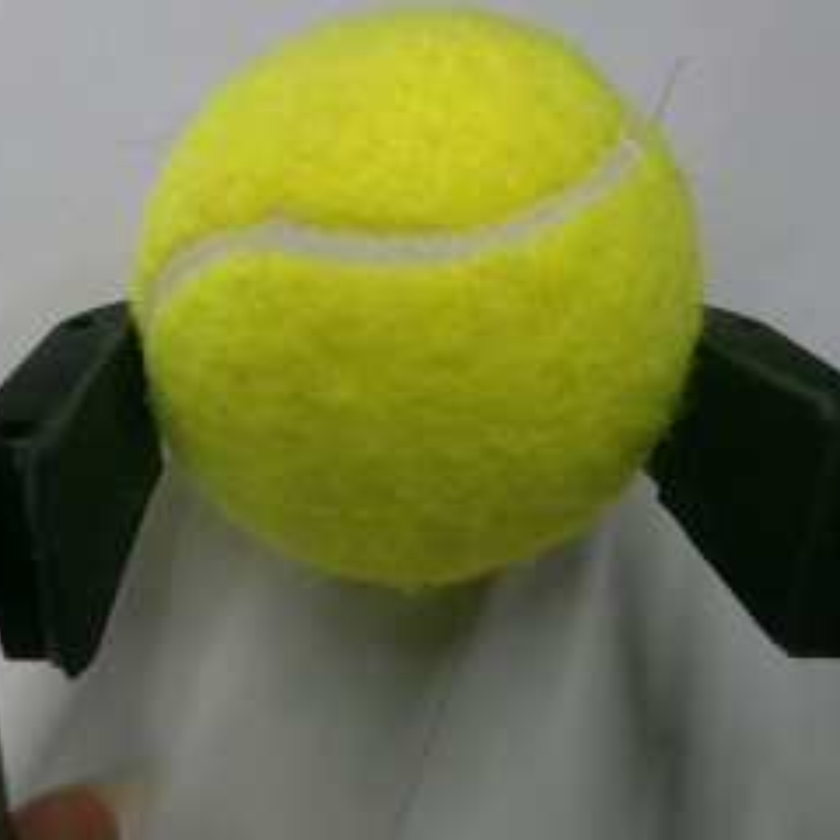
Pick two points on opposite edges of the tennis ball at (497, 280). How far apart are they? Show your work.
Physical size ≈ 5.3 cm
Endpoints: (145, 351), (694, 241)
Size in pixels = √((694 - 145)² + (351 - 241)²) = 560 px
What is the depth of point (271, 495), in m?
0.070
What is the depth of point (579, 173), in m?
0.062
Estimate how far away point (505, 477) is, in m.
0.065
